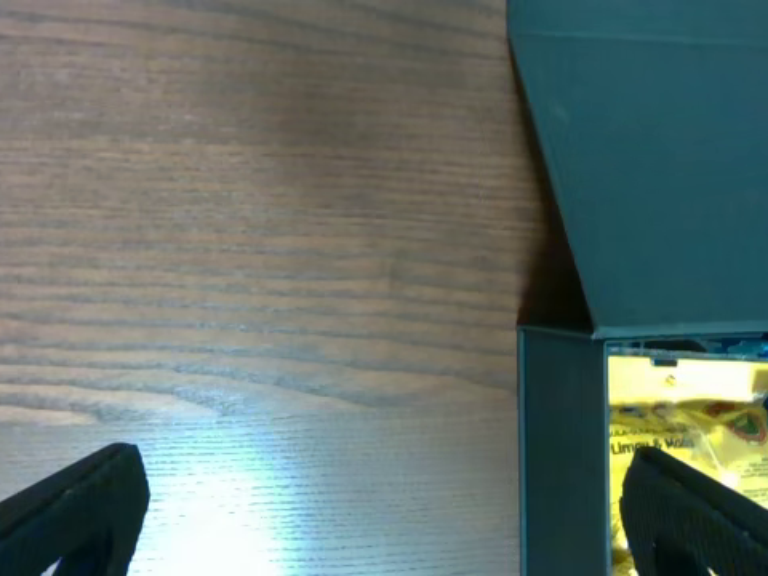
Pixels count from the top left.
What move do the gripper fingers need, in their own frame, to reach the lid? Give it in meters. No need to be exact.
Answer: right: 0.17 m / up: 0.02 m / forward: 0.20 m
